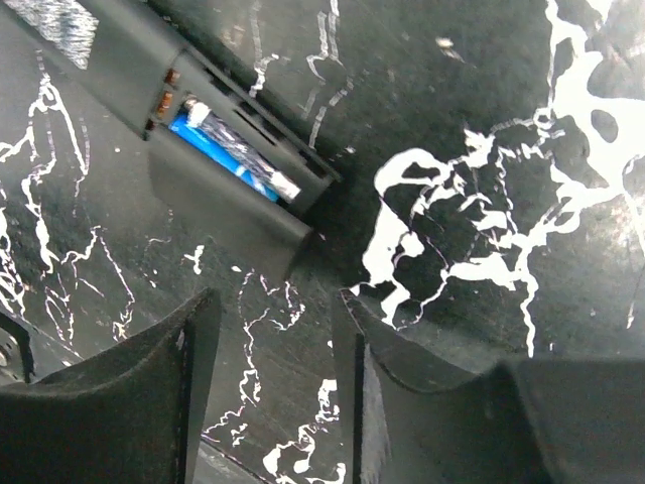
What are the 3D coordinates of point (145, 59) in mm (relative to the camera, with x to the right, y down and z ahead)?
(-54, -55, 129)

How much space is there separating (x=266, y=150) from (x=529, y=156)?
73 millimetres

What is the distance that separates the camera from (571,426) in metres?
0.032

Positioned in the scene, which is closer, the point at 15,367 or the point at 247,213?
the point at 247,213

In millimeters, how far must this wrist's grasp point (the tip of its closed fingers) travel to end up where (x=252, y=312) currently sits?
42

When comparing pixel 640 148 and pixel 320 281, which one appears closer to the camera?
pixel 640 148

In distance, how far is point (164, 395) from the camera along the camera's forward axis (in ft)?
0.254

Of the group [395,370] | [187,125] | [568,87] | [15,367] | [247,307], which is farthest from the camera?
[15,367]

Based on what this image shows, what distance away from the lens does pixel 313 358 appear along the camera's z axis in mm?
186

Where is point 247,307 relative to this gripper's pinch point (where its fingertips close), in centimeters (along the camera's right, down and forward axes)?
(-1.5, 0.9, 3.8)

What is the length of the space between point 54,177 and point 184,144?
9.8 cm

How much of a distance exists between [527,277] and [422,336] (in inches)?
1.62

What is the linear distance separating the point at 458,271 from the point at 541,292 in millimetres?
24

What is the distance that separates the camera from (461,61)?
0.113 metres

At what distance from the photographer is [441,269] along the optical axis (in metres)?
0.143

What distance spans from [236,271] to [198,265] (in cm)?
2.0

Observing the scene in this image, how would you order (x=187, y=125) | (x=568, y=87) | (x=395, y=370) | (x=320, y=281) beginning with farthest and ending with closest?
1. (x=320, y=281)
2. (x=187, y=125)
3. (x=568, y=87)
4. (x=395, y=370)

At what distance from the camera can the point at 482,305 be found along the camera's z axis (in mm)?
144

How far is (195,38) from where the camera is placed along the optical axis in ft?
0.446

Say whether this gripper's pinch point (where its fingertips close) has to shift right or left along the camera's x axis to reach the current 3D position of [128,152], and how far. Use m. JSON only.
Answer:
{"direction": "left", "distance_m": 0.061}

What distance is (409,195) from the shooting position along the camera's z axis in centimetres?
13.5

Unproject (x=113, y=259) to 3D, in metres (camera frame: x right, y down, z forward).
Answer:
(-0.102, 0.009, 0.207)

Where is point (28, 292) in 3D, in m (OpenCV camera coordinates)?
(-0.181, 0.031, 0.257)

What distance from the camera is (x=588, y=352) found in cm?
13.7

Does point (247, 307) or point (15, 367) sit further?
point (15, 367)

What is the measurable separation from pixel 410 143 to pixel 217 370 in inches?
5.97

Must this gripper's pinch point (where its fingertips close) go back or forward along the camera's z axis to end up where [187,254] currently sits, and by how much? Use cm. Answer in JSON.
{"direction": "forward", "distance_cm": 3.7}
